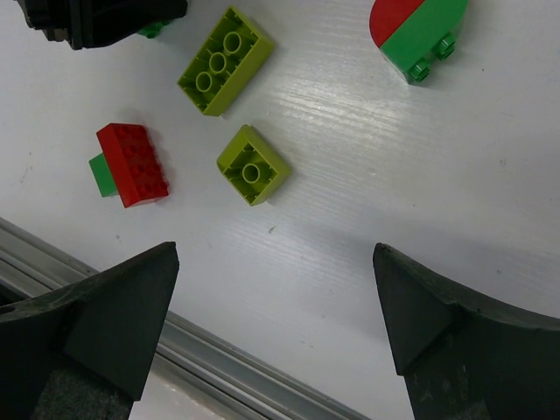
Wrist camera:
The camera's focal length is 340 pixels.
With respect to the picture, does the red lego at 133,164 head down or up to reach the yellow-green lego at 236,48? up
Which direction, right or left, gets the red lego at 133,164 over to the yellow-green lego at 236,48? right
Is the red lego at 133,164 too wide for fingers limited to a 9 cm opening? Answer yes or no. no
